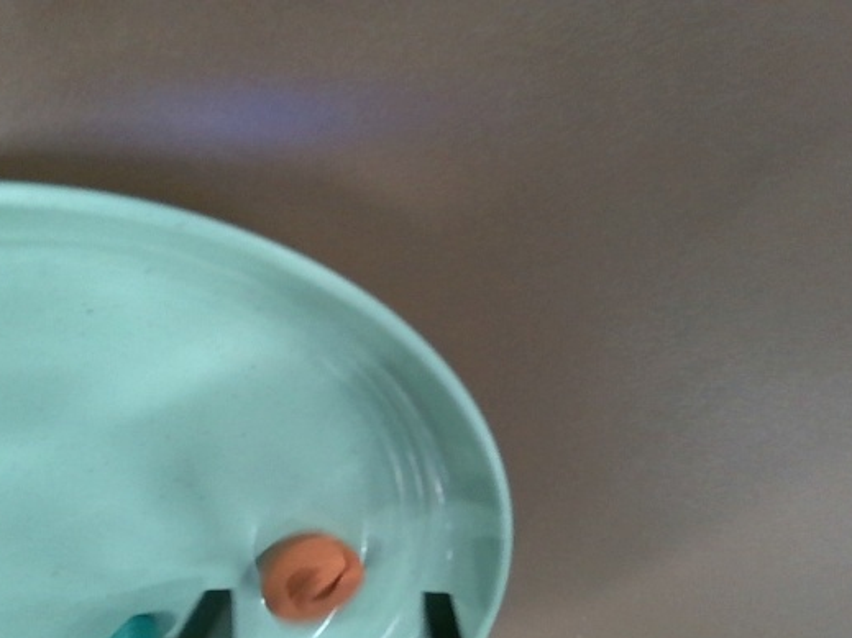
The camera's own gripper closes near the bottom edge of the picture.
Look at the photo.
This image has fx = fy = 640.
The off-center distance of the plate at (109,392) from the gripper centerline is 4 cm left.
